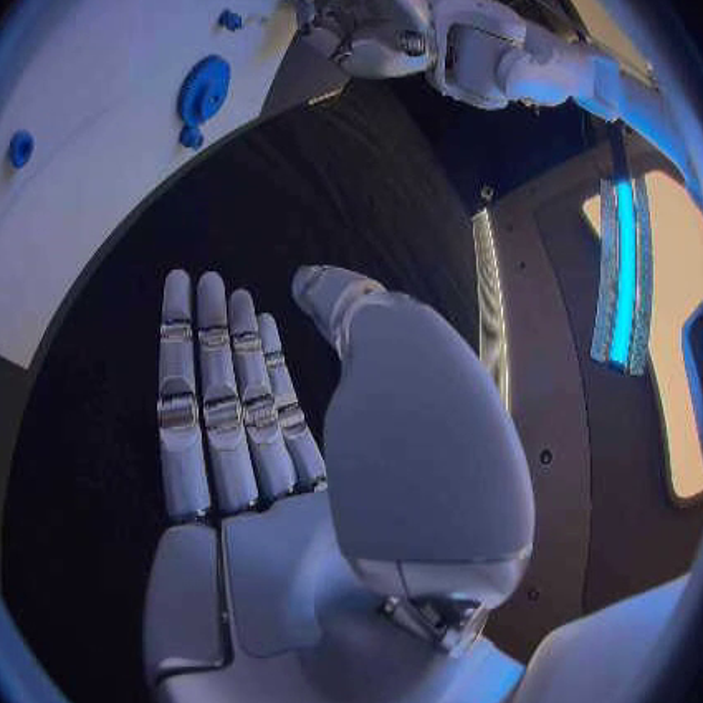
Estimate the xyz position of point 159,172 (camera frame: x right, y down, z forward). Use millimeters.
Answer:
(-191, -149, 146)

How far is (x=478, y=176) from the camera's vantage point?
204.0 centimetres

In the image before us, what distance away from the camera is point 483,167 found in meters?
1.943

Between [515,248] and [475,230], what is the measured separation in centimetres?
64.0

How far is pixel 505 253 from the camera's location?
1.971 metres

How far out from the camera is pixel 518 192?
6.320 feet

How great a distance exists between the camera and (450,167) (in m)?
2.053

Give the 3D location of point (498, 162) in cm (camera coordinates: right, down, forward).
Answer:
(164.3, -165.7, 183.4)

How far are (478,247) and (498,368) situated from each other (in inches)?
48.63

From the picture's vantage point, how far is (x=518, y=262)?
1817mm

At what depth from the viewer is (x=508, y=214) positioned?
6.591 feet

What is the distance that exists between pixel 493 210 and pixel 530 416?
194.3 centimetres

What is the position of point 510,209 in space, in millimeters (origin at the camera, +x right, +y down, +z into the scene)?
(1821, -1295, 1995)

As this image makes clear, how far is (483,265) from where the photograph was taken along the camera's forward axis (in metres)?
2.181

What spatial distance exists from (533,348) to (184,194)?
2.180 m

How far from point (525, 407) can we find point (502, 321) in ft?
2.285

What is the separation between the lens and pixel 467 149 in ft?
6.051

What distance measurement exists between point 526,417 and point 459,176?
2118 mm
